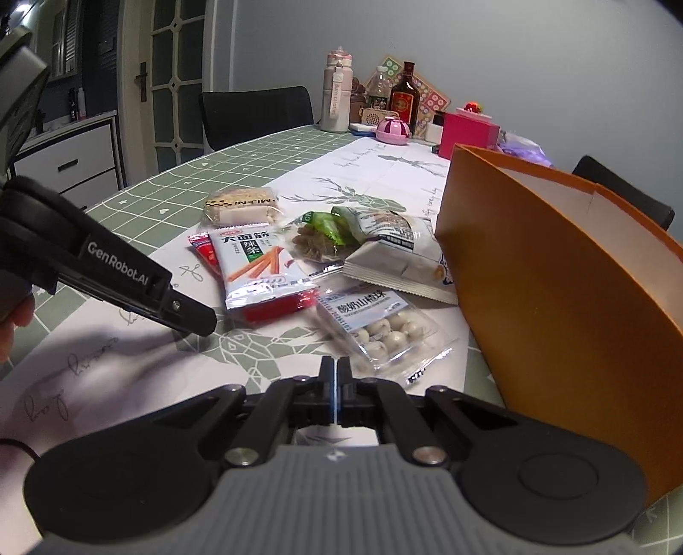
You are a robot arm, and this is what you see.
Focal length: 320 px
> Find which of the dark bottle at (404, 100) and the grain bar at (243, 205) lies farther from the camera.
The dark bottle.
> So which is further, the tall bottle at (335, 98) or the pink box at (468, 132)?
The tall bottle.
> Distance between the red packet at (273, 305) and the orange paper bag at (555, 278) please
Around 0.176 m.
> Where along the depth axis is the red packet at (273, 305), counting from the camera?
Around 0.216 m.
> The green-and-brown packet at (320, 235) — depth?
Around 0.268 m.
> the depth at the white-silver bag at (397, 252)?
Around 0.219 m.
